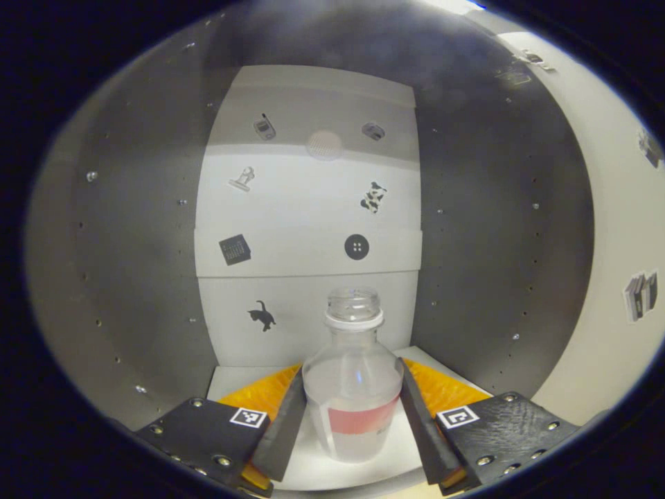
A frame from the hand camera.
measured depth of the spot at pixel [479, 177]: 22.5 cm
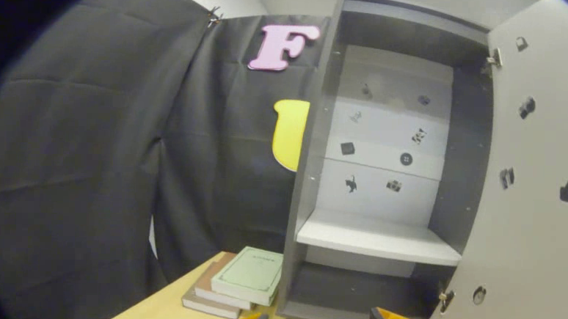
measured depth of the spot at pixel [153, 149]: 91.5 cm
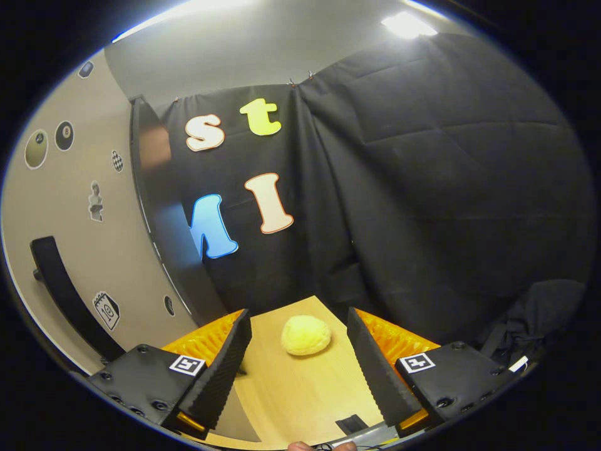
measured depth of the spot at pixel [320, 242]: 100.1 cm
